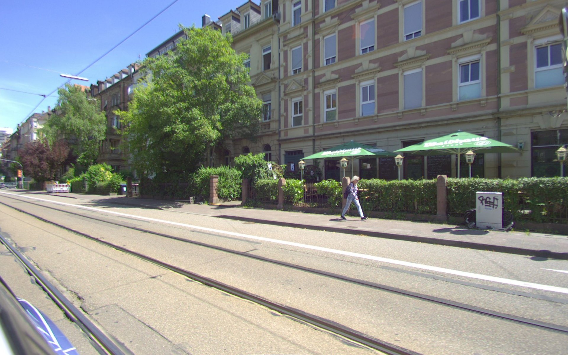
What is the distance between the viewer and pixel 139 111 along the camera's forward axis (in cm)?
2194

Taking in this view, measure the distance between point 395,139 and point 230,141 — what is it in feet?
45.8

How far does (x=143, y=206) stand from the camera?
16.6 metres

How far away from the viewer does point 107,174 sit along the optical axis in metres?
32.6

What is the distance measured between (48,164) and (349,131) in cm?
5287

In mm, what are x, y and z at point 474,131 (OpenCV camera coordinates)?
(7481, -1691, 11355)

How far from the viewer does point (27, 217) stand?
1127 centimetres

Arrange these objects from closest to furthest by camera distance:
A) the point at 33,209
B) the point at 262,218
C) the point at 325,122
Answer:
1. the point at 262,218
2. the point at 33,209
3. the point at 325,122

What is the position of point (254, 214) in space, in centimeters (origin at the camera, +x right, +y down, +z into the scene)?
(-97, 145, 1151)

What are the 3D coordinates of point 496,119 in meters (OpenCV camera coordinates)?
(9.84, -2.50, 13.36)

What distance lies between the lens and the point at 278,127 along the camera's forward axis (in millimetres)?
22047

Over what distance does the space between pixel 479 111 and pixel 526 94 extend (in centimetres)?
173

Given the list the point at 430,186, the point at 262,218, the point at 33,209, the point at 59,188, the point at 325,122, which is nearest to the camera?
the point at 430,186

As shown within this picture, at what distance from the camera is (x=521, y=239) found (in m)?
6.42

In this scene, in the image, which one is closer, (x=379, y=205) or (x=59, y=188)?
(x=379, y=205)

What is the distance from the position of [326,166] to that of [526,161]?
10380 millimetres

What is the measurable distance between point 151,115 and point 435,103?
55.6ft

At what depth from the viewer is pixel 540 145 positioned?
1252 centimetres

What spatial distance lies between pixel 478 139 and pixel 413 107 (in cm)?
565

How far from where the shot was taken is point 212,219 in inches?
421

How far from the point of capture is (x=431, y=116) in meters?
15.1

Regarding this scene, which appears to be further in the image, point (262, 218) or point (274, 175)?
point (274, 175)

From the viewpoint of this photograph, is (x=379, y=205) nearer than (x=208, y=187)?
Yes
